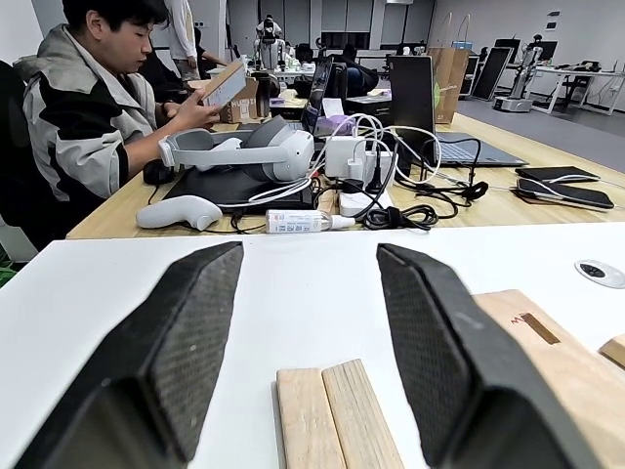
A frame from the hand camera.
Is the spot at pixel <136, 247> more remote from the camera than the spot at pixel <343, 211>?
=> No.
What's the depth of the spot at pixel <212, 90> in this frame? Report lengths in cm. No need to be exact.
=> 83 cm.
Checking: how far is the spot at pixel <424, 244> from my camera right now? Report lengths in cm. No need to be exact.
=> 44 cm.
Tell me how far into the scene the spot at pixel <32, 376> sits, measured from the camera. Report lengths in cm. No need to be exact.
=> 26 cm.
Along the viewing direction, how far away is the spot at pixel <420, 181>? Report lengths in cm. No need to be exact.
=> 66 cm.
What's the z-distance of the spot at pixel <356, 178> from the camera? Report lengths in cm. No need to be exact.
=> 55 cm.
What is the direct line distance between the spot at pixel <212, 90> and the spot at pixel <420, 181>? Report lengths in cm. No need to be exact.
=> 61 cm.
